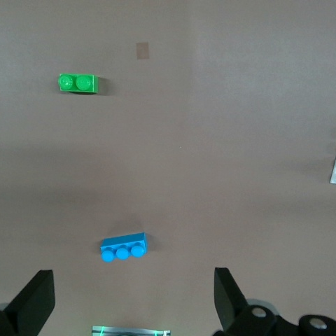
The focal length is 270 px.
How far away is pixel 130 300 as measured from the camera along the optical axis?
649 mm

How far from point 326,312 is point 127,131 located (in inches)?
25.58

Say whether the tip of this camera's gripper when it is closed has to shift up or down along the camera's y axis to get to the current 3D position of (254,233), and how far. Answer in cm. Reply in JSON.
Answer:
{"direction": "down", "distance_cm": 8.3}

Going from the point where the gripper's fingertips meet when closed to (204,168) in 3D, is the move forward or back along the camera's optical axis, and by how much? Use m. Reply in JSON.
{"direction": "forward", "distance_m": 0.415}

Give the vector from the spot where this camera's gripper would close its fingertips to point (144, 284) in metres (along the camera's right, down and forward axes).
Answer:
(-0.037, 0.214, 0.476)

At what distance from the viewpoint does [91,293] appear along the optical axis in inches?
25.18

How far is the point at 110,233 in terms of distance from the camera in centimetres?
60.4

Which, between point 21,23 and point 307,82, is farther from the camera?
point 307,82

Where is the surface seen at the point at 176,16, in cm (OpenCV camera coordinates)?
(1.6, -28.2, 50.6)

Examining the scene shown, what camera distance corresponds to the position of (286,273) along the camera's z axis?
647 mm

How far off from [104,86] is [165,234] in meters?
0.343

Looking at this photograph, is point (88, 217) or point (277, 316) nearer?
point (277, 316)

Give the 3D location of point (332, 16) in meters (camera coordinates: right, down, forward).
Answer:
(0.305, -0.281, 0.521)

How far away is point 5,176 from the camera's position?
0.562 metres

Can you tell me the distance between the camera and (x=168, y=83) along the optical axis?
534 millimetres

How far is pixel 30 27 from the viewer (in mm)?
498

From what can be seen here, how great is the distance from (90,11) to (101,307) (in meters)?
0.654

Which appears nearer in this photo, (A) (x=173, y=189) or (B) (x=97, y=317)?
(A) (x=173, y=189)

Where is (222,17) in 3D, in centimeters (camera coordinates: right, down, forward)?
(10.2, -28.0, 51.2)

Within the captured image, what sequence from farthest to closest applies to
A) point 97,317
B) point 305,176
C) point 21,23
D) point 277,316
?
point 97,317 > point 305,176 > point 21,23 > point 277,316

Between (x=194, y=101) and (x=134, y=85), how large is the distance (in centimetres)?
12.2

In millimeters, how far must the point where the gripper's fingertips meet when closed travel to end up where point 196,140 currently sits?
425

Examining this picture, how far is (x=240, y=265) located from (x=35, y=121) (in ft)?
1.807

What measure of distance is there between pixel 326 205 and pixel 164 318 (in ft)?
1.518

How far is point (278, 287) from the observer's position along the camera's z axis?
65.5 centimetres

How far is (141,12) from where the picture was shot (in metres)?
0.502

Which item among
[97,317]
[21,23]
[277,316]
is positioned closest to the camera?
[277,316]
